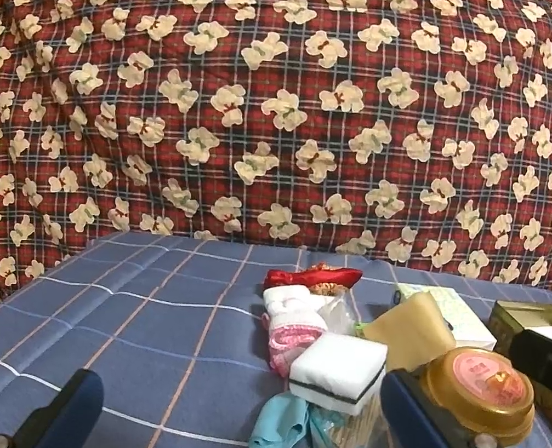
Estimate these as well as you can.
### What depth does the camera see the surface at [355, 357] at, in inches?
8.5 inches

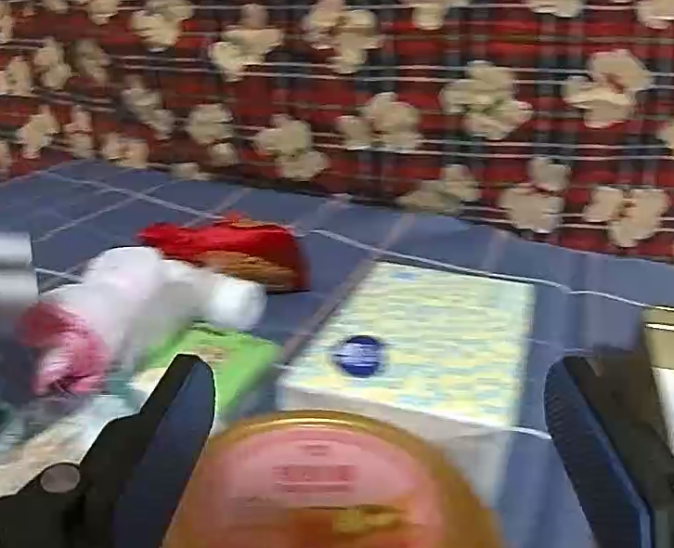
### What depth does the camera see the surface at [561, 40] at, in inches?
16.8 inches

